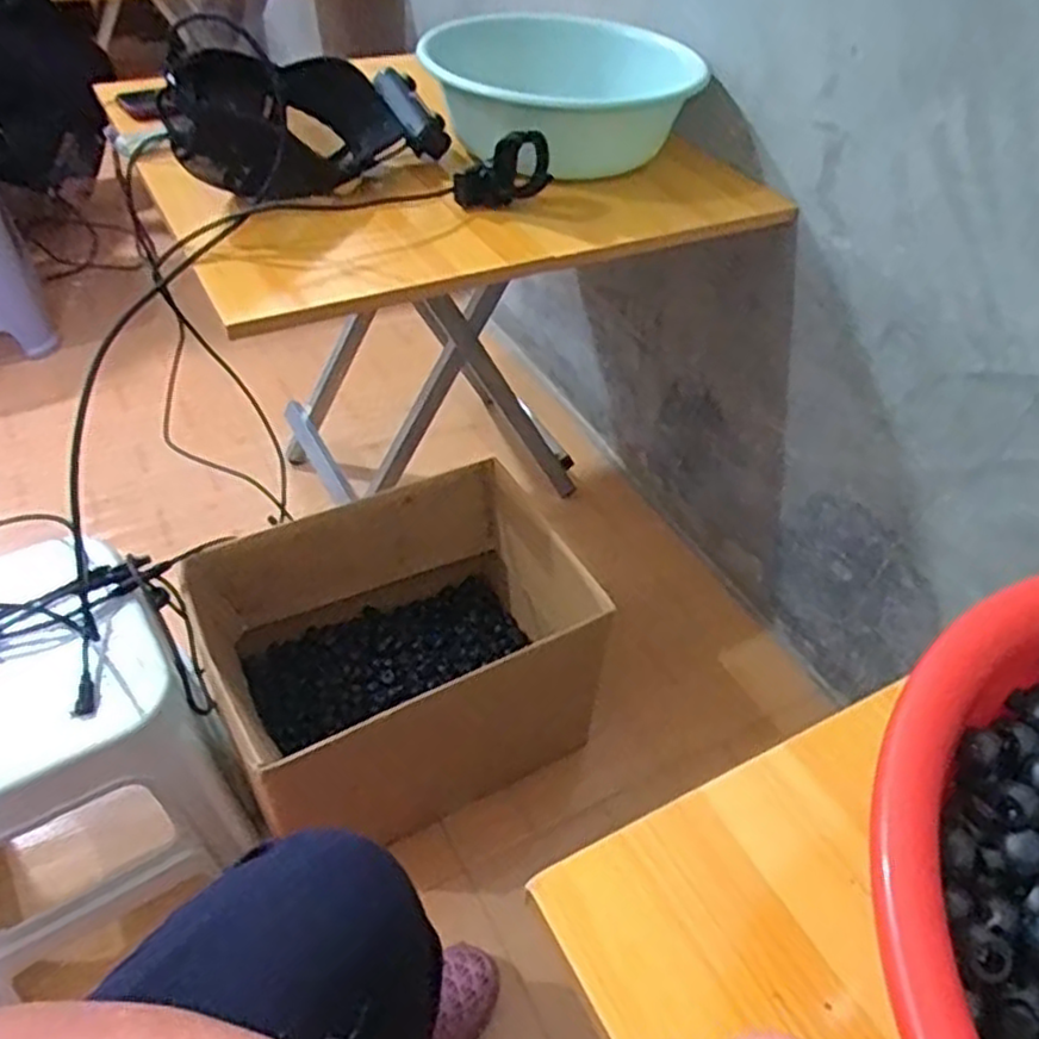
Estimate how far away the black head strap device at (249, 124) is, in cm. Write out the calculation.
Endpoints: (160, 116), (450, 139)
Actual span ≈ 30.3 cm
Span in pixels = √((450 − 160)² + (139 − 116)²) = 291 px
Focal length ≈ 830 px
Depth = focal length × actual span / span in pixels = 830 × 30.3 / 291 = 86.4 cm
